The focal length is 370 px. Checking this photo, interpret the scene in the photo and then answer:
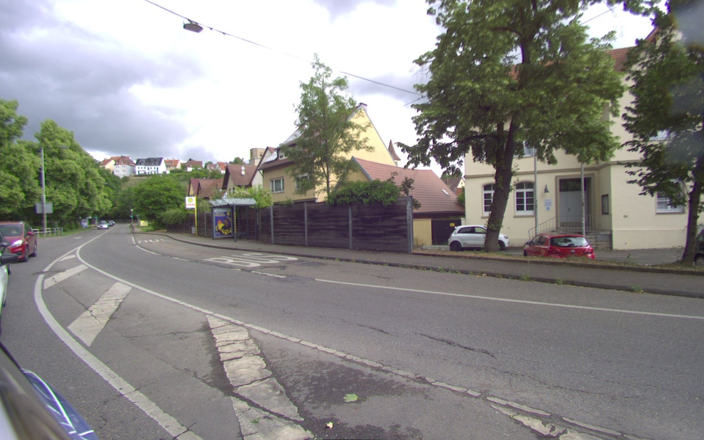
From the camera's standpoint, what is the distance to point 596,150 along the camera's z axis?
44.2 feet

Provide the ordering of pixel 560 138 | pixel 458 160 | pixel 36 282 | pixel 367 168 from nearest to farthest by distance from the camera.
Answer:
pixel 36 282 → pixel 560 138 → pixel 458 160 → pixel 367 168

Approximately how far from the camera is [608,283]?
7343mm

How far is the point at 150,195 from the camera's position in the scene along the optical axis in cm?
4787

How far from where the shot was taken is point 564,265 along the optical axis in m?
9.63

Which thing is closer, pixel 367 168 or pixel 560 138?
pixel 560 138

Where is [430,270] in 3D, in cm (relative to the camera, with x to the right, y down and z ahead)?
(235, 140, 1022)

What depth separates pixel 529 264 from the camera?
9.91 metres

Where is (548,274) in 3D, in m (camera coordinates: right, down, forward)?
(4.75, 1.26, 8.61)

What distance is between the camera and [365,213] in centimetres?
1481

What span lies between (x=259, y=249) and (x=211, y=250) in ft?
14.1

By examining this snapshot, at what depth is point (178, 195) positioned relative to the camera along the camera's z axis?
4878 centimetres

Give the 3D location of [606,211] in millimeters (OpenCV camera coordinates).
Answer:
(15330, -442, 21565)

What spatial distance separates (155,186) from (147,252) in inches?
1267

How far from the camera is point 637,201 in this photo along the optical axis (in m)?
19.2

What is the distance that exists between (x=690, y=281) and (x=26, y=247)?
21404 millimetres

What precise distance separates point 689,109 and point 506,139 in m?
6.51

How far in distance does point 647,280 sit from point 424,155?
880 cm

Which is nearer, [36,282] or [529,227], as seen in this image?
[36,282]

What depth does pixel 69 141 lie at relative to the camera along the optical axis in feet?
191

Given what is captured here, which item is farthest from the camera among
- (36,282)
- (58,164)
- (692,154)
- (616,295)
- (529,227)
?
(58,164)

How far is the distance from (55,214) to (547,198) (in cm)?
6250

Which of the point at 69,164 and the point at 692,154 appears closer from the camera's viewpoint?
the point at 692,154
